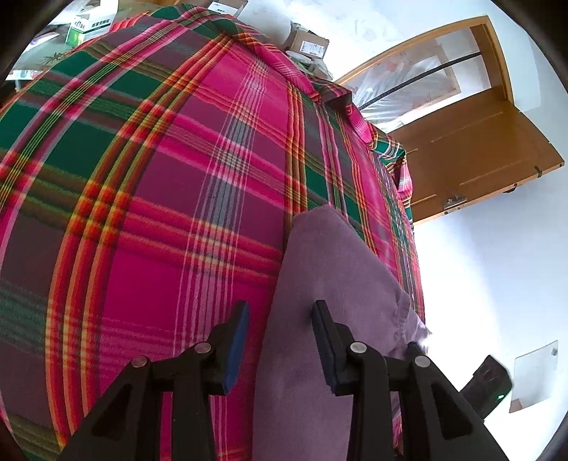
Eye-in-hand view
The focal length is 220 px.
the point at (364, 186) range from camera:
0.343 m
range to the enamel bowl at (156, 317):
not in this picture
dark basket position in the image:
not in frame
